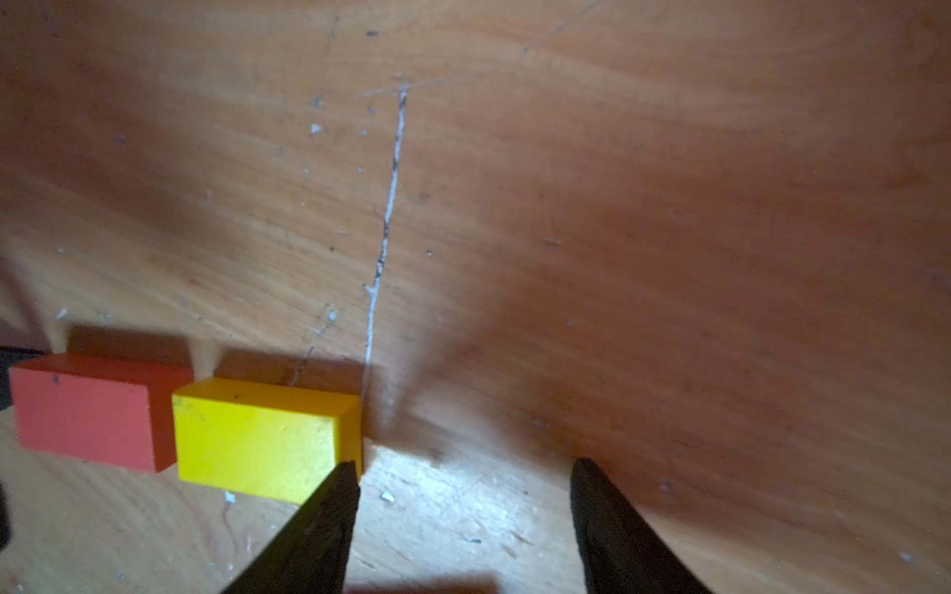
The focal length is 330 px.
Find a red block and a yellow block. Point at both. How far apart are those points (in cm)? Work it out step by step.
Red block: at (90, 405), depth ≈ 11.7 cm
Yellow block: at (262, 440), depth ≈ 10.0 cm
Offset across the image ≈ 7.1 cm
Depth offset = 11.7 - 10.0 = 1.7 cm
Distance = √(offset across the image² + depth offset²) = √(7.1² + 1.7²) = 7.3 cm
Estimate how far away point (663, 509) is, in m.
0.095
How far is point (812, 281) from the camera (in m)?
0.083
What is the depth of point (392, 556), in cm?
11.5
